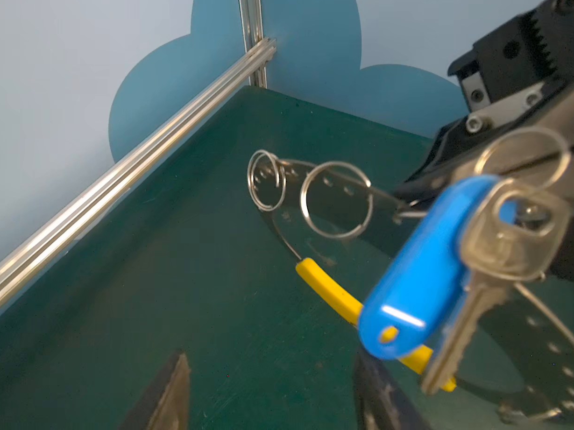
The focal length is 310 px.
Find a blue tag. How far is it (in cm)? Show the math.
Position in the image: (412, 298)
Edge pixels: (374, 356), (497, 177)
Size in pixels = √((497 − 374)² + (356 − 177)²) = 217 px
Real size ≈ 5.0 cm
Distance from the camera = focal length × real size / size in pixels = 310 × 5.0 / 217 = 7.1 cm
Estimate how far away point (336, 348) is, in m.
0.404
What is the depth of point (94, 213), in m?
0.479
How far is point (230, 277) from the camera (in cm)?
47.5
